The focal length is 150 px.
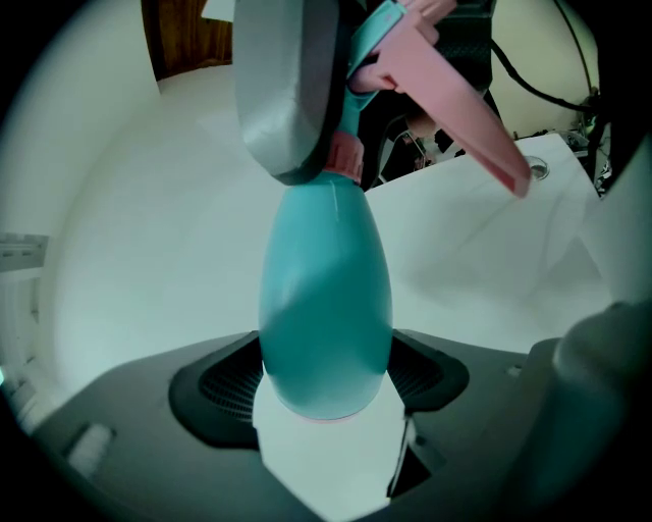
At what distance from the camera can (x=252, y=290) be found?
101.9 centimetres

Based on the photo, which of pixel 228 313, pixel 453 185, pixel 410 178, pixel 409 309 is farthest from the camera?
pixel 228 313

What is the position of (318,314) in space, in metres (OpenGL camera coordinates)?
(-0.003, -0.021, -0.055)

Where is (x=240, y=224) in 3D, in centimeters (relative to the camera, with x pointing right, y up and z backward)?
(-59.0, 22.6, -96.2)

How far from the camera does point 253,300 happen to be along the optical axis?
3.350 ft

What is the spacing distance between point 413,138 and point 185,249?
2.032m

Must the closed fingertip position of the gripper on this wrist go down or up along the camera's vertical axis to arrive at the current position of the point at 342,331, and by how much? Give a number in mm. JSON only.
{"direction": "up", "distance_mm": 25}

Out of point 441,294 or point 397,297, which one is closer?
point 441,294

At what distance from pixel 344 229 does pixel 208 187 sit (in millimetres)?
1212

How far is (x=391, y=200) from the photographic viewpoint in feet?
1.176

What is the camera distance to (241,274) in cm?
98.0

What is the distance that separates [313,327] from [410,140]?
5.596ft

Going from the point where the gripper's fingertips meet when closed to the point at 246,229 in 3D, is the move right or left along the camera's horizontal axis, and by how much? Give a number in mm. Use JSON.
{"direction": "left", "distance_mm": 566}

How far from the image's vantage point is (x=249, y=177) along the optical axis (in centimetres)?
96.6

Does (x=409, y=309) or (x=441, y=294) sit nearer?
(x=441, y=294)

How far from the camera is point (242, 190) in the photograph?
952 mm

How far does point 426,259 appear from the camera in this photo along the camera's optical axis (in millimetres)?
209

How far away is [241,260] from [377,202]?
3.080 feet

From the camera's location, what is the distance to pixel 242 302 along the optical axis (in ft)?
3.237

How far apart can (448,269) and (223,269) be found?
113.5 centimetres

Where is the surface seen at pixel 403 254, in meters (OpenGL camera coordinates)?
(0.133, 0.006, -0.249)

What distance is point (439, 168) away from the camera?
270mm

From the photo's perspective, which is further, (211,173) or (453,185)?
(211,173)

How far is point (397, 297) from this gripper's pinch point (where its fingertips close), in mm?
145

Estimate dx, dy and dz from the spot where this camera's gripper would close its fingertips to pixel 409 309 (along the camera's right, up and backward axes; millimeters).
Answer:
(105, -18, -81)

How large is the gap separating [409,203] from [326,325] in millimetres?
338

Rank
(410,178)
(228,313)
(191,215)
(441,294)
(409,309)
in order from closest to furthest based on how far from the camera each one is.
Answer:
1. (441,294)
2. (409,309)
3. (410,178)
4. (191,215)
5. (228,313)
